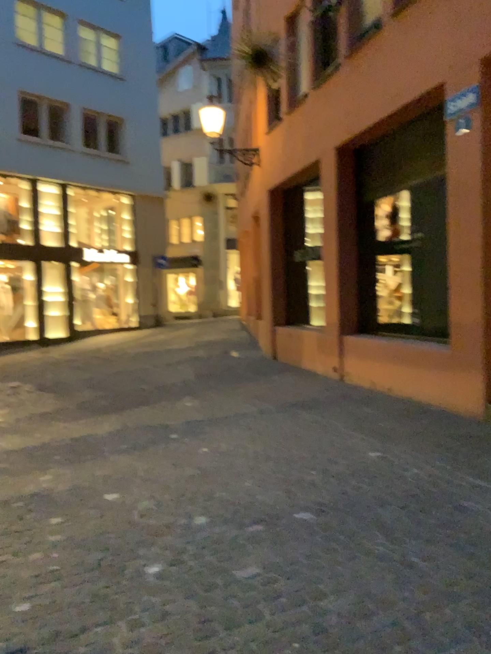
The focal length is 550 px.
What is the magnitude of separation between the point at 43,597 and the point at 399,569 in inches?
64.6

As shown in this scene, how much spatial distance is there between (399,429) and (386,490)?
4.96 ft

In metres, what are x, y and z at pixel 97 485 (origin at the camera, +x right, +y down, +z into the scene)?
(-1.10, 1.24, 4.09)

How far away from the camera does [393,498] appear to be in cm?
335

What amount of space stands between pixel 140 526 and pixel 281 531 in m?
0.85

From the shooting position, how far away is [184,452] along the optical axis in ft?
15.5

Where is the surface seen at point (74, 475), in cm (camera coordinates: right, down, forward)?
(-137, 125, 440)

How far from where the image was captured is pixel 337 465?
4.04 meters

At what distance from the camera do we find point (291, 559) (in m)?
2.68

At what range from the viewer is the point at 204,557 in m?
2.77

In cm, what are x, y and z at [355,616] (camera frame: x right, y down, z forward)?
(44, 118, 218)

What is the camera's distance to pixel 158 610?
234 cm

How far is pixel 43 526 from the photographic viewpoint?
3.36 metres

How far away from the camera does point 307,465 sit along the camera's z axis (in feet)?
13.4

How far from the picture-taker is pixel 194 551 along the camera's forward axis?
2844mm
